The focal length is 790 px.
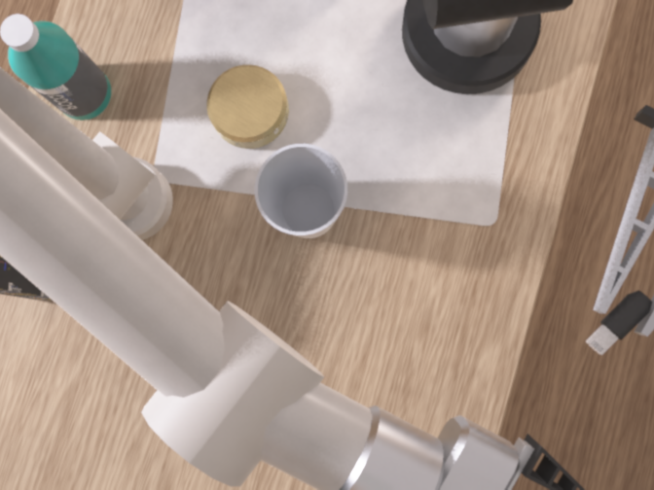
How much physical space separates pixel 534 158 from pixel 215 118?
1.118 ft

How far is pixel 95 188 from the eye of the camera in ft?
2.294

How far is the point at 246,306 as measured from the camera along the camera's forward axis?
833 millimetres

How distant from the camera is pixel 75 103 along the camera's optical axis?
81.6 cm

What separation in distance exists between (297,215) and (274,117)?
0.347 feet

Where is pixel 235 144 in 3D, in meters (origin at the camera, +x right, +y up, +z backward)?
(-0.099, 0.108, -0.842)

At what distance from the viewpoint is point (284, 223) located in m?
0.824

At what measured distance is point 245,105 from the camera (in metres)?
0.826

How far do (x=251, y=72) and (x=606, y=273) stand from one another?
1.512ft

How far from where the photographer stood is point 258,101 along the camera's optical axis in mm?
826

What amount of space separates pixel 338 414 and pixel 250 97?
492mm

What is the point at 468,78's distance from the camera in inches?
32.26

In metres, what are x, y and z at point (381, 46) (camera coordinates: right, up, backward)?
(0.060, 0.218, -0.865)

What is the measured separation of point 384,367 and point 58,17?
0.533 metres

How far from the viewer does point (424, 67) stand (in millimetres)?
827

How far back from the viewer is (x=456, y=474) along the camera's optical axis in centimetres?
41.6

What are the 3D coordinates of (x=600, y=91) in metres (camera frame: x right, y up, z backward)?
(0.509, 0.285, -1.473)
